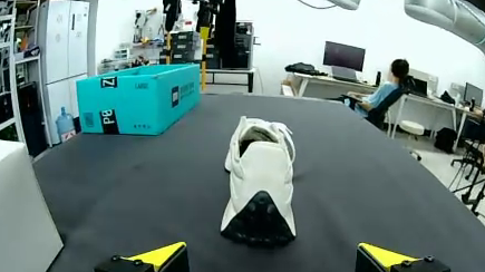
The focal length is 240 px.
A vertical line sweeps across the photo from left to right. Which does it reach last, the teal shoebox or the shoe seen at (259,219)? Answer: the shoe
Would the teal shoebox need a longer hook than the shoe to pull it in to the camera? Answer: yes
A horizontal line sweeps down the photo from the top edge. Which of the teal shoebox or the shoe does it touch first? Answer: the teal shoebox
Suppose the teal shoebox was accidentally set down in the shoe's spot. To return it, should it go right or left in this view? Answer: left
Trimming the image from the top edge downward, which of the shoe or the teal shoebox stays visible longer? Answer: the shoe
